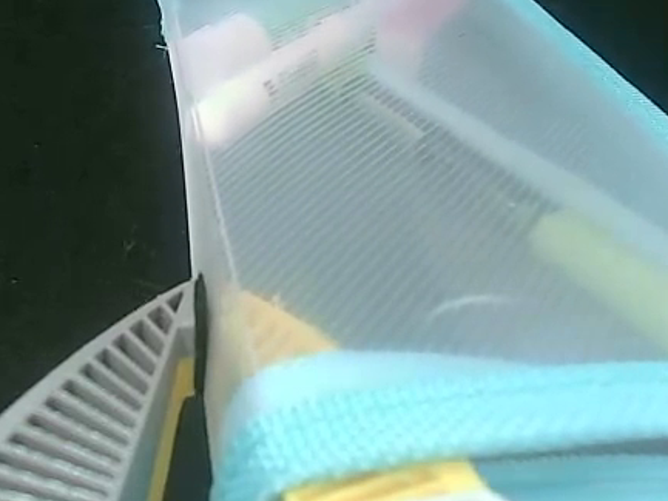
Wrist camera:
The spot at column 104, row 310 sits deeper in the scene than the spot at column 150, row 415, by 14.5 centimeters.
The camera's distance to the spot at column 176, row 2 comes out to 25.3 centimeters.
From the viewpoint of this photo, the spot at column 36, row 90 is 24.6 centimeters away.
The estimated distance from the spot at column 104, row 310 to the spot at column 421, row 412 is 18.3 centimeters.
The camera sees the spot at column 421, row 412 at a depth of 9.1 centimeters.
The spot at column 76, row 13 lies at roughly 24.9 centimeters from the camera.
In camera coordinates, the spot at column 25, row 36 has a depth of 24.6 centimeters.
